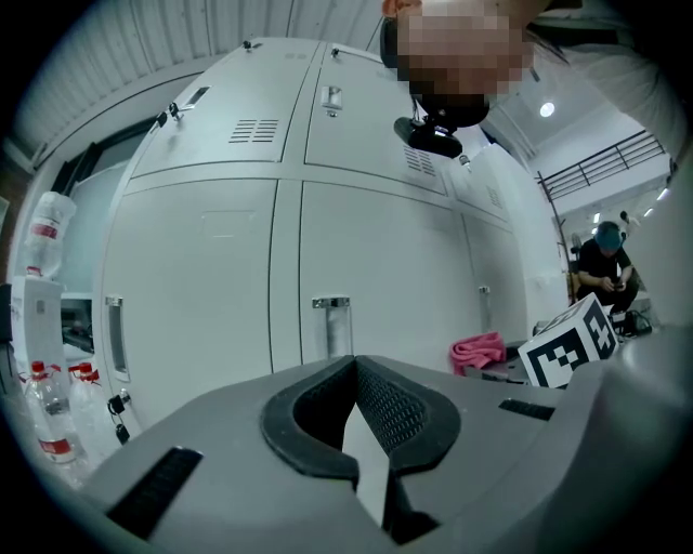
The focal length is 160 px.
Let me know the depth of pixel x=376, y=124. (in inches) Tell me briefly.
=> Roughly 10.0 inches.
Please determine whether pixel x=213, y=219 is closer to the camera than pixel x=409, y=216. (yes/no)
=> yes
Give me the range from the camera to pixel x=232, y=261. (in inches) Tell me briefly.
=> 5.7 inches.
